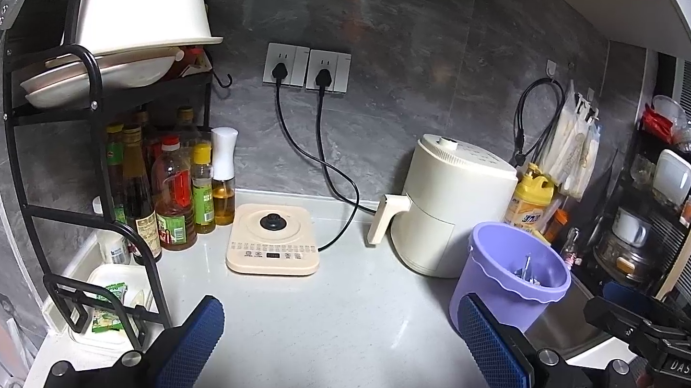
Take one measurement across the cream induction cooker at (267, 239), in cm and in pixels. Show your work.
Real size ~ 17.0 cm
Edges: (229, 238), (315, 242)
Size in pixels = sqrt((315 - 229)**2 + (242 - 238)**2) = 86 px
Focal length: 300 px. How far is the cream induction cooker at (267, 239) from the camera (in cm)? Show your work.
Depth = focal length * real size / size in pixels = 300 * 17.0 / 86 = 59.3 cm
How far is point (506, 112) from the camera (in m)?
0.660
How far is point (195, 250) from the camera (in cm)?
53.1
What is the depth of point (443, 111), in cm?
64.5
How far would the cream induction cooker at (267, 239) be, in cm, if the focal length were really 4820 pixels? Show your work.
Depth = focal length * real size / size in pixels = 4820 * 17.0 / 86 = 952.8 cm
